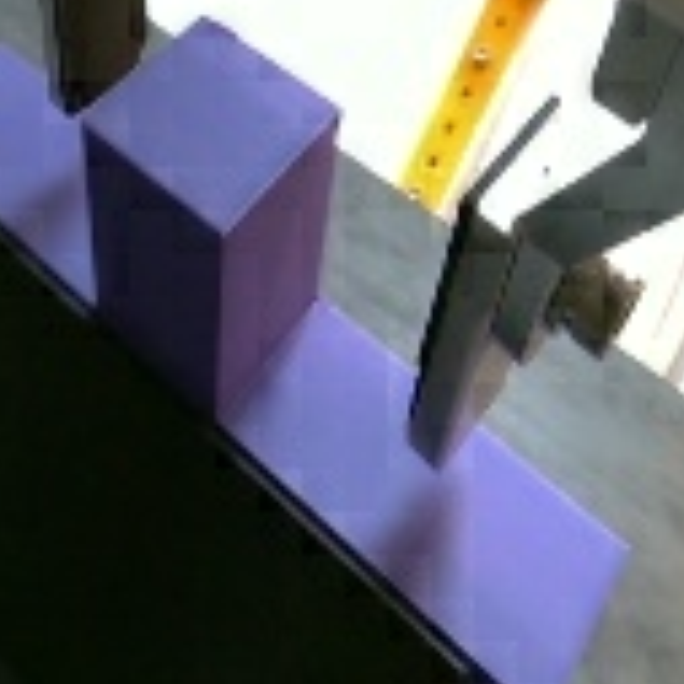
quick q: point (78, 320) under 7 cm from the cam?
no
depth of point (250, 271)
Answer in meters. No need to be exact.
approximately 0.13 m
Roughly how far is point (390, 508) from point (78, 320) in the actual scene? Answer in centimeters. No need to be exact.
approximately 6 cm
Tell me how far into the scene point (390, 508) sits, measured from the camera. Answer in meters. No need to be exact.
approximately 0.14 m
